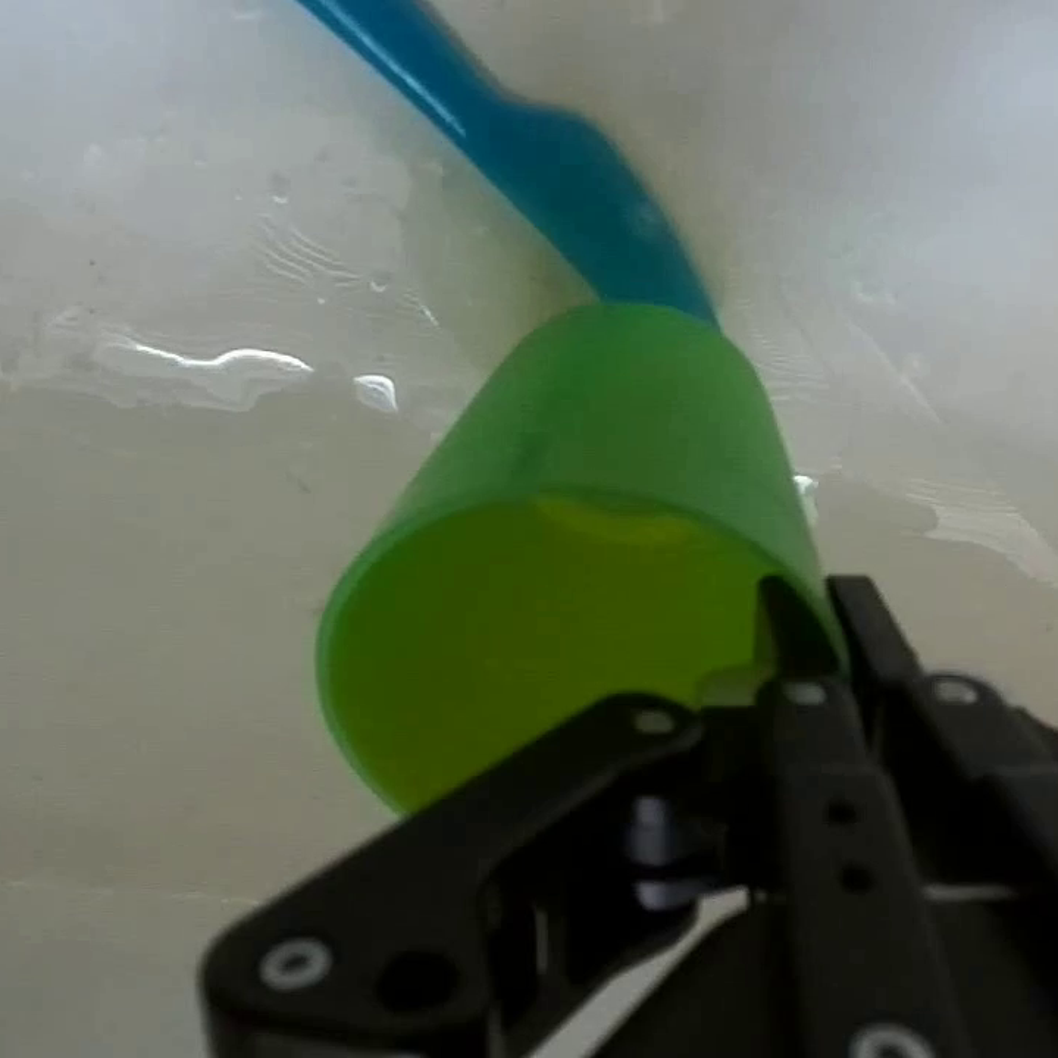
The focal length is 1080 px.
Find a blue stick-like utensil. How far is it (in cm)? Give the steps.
Position in the image: (544, 156)
Endpoints: (489, 179), (558, 108)
Span in pixels = √((558 - 489)² + (179 - 108)²) = 99 px
True span ≈ 1.9 cm
Distance from the camera = focal length × true span / span in pixels = 1080 × 1.9 / 99 = 20.7 cm
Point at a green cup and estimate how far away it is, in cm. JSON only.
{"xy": [544, 589], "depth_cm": 21.2}
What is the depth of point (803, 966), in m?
0.076
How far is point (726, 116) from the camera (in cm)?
21.7
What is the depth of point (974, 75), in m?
0.218
